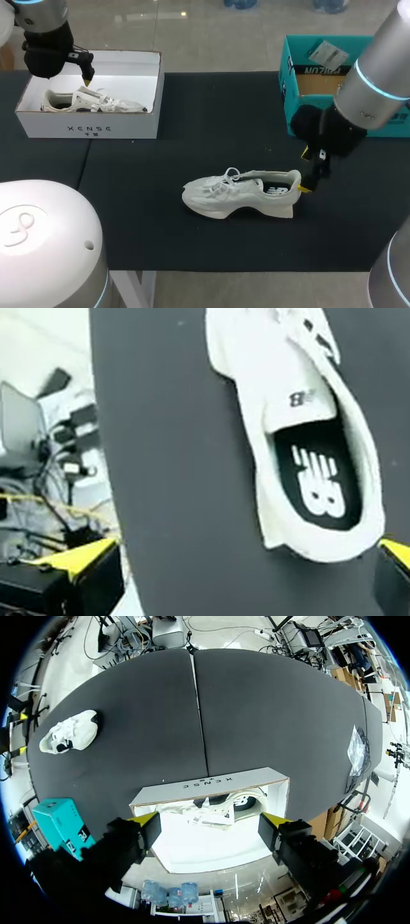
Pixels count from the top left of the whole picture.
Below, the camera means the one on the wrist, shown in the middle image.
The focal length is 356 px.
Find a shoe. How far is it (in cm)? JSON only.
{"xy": [290, 421], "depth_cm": 22.9}
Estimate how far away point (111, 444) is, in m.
0.320
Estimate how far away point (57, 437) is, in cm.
95.1
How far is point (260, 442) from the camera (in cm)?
23.4
